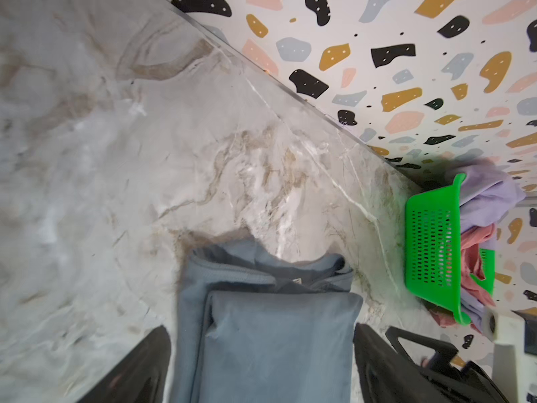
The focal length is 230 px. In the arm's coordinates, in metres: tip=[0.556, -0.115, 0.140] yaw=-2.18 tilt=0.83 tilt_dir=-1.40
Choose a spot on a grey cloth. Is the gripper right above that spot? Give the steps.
Grey cloth: at (265, 329)
Where the gripper would land: (170, 286)
Offset right in the image ~ 0.089 m
Offset up in the image ~ -0.049 m
Image right, in the arm's axes = (cos(yaw), sin(yaw)) = (cos(-2.18), sin(-2.18)) = (-0.572, -0.820)
Image up, in the arm's axes = (-sin(yaw), cos(yaw)) = (0.820, -0.572)
Move = offset right * image right + offset up * image up = 0.089 * (-0.572, -0.820) + (-0.049) * (0.820, -0.572) = (-0.091, -0.045) m
Goal = tip + move = (0.556, -0.115) + (-0.091, -0.045) = (0.465, -0.160) m
Length of the move = sqrt((-0.091)**2 + (-0.045)**2) = 0.102 m
Lined up (within 0.02 m)? 0.102 >= 0.02, so no
